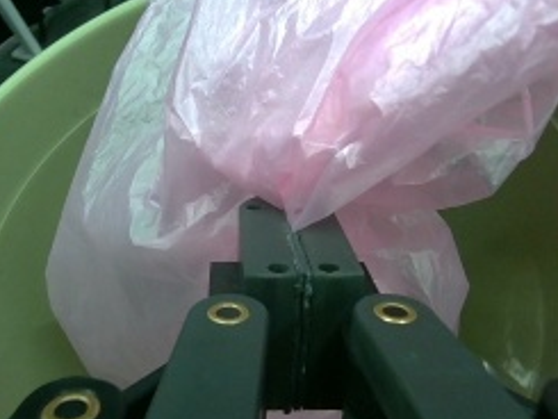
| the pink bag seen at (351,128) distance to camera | 10.5cm. |
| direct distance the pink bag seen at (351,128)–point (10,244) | 14.4cm. |
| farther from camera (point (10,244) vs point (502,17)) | Point (10,244). |
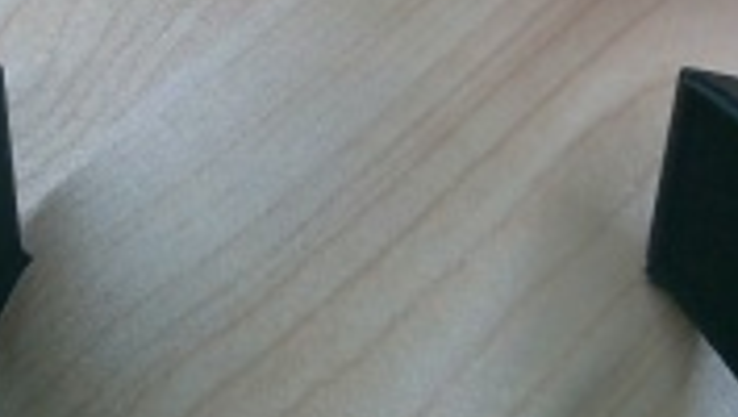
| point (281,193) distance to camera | 10.7cm. |
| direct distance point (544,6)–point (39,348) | 7.6cm. |
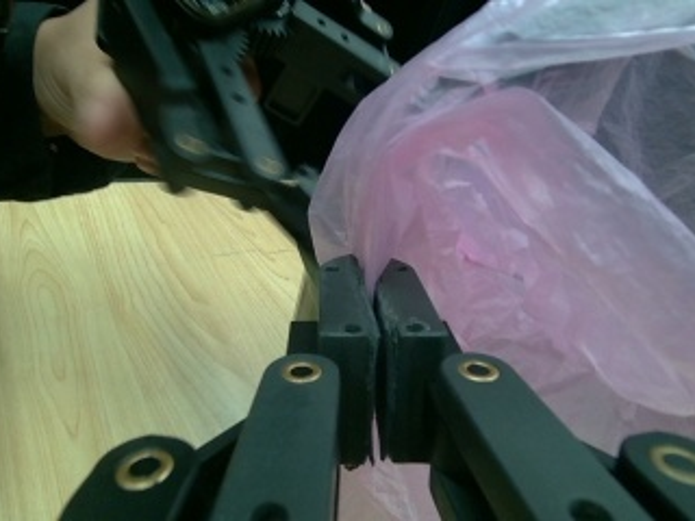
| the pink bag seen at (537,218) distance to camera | 13.6cm. |
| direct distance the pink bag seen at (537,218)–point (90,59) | 15.2cm. |
